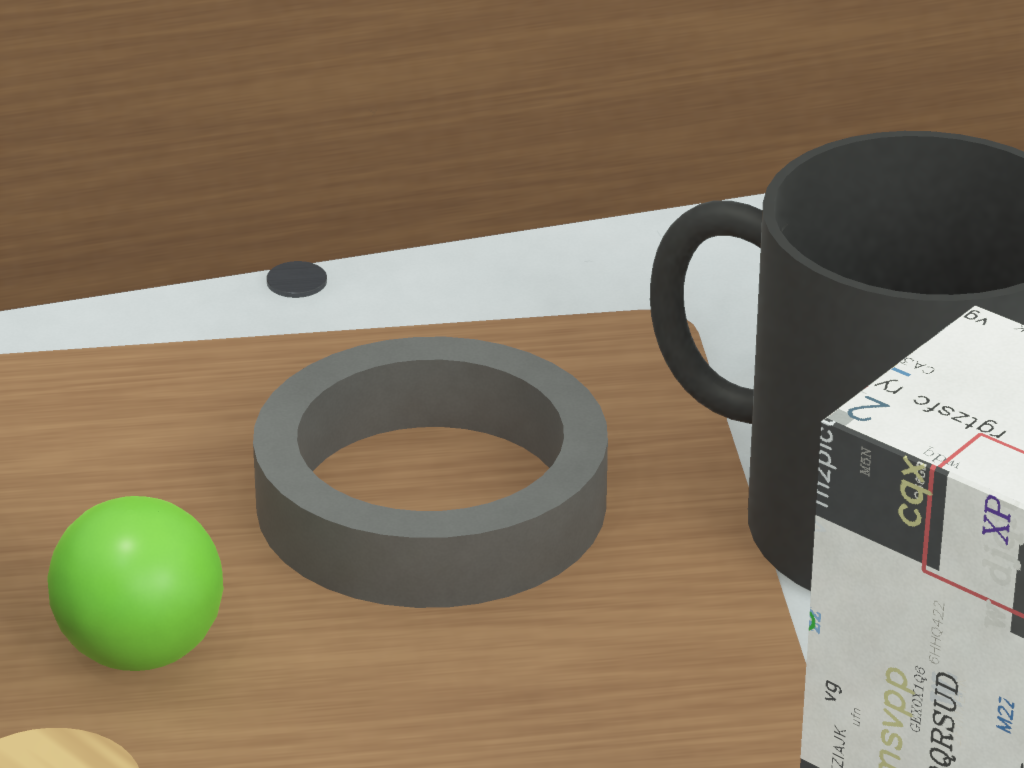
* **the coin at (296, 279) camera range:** 109cm.
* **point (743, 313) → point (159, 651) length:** 26cm.
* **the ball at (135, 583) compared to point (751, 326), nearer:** The ball at (135, 583).
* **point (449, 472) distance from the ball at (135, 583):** 14cm.
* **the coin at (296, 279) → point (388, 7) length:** 34cm.
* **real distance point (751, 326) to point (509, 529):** 16cm.
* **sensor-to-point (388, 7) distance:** 141cm.
